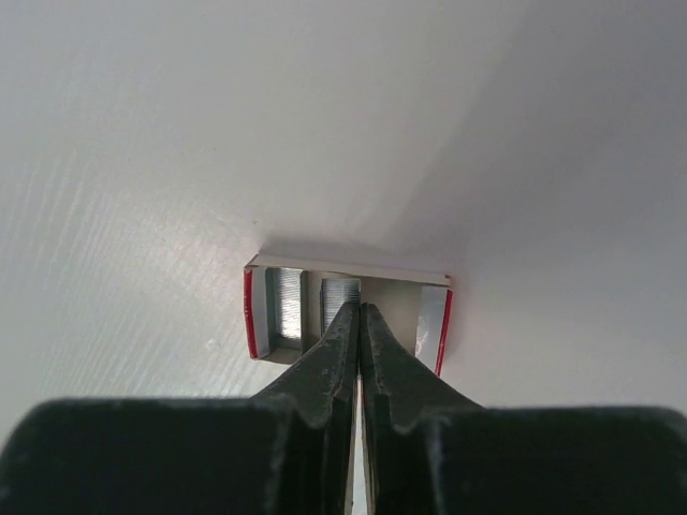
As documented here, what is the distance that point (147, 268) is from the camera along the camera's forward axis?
176 mm

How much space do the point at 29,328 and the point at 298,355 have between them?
0.403 ft

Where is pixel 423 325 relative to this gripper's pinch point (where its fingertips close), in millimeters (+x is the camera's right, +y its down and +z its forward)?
(22, 5, 3)

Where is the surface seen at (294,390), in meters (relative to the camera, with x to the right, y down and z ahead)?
(-0.008, 0.023, 0.080)

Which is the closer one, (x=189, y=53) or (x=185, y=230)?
(x=189, y=53)

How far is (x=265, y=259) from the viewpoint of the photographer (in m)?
0.160

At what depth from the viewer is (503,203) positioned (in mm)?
137

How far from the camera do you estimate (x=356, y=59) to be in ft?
0.431

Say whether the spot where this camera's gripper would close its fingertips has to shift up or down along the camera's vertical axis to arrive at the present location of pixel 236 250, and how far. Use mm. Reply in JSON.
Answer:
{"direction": "up", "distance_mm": 20}

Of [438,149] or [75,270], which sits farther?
[75,270]

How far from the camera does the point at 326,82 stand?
0.136 m

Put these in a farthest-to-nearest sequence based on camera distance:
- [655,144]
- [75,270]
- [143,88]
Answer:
[75,270], [143,88], [655,144]

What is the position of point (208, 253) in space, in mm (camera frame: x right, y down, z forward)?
(-48, -1, 167)

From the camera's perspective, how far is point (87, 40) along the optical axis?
14.7cm

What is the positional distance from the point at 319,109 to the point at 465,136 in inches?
1.74

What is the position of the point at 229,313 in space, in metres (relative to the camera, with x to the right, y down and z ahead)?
(-0.043, 0.021, 0.175)

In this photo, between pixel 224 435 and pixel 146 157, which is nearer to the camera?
pixel 224 435

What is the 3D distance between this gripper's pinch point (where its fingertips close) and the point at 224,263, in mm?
53

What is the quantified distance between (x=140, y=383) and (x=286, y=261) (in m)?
0.094

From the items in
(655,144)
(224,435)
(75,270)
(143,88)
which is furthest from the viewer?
(75,270)

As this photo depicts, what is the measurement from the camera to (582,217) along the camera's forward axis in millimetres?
134

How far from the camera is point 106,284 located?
183mm

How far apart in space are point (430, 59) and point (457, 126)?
20mm

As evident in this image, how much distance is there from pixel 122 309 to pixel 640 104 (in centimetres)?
19.0

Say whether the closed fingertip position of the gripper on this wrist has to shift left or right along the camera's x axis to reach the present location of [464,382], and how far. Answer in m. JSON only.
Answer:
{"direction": "right", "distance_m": 0.039}

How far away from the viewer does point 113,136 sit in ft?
0.519
